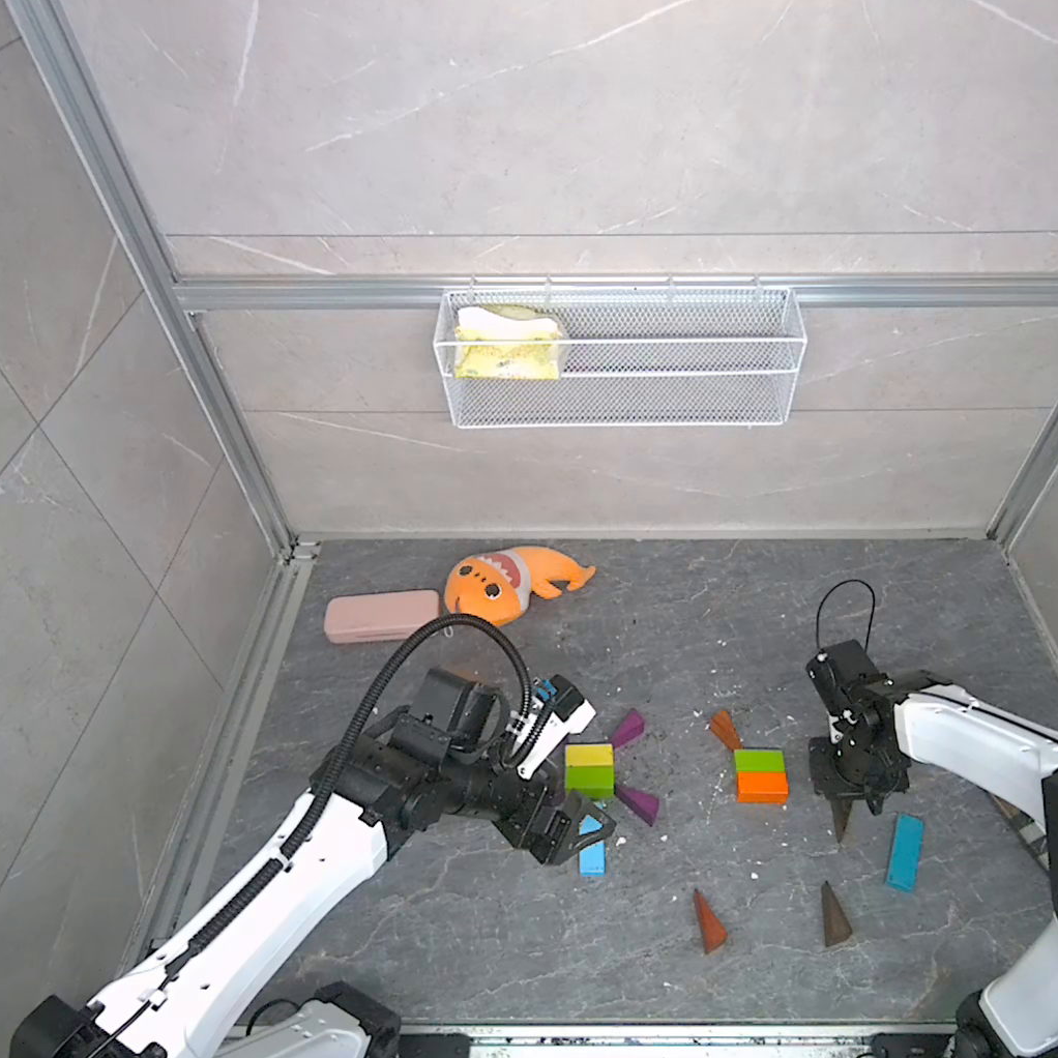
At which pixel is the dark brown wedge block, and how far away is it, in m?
(836, 927), 0.820 m
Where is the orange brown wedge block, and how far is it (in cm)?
(721, 725), 99.1 cm
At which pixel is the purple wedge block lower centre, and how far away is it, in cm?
(645, 806), 92.3 cm
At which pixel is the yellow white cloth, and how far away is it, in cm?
(492, 342), 88.4 cm
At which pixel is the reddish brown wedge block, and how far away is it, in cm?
(714, 931), 82.5 cm
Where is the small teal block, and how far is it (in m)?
(908, 828), 0.910 m
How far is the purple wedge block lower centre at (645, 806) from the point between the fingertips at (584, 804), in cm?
18.9
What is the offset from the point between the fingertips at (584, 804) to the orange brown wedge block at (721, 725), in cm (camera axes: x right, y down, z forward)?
17.3, -4.1, 23.6
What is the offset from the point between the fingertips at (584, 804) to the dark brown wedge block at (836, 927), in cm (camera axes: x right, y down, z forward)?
27.3, 15.0, 6.5
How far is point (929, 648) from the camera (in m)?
1.094
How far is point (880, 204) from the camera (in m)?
0.868
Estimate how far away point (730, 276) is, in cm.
92.7
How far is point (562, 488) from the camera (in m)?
1.194
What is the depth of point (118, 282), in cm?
86.6
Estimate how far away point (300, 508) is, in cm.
122.8
